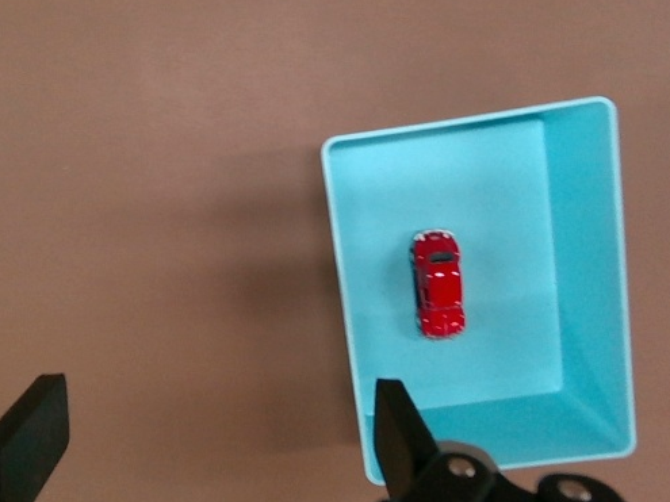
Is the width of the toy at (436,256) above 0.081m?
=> no
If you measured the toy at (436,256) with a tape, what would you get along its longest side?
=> 0.109m
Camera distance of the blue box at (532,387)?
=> 0.558m
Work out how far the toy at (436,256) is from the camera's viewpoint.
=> 0.514m
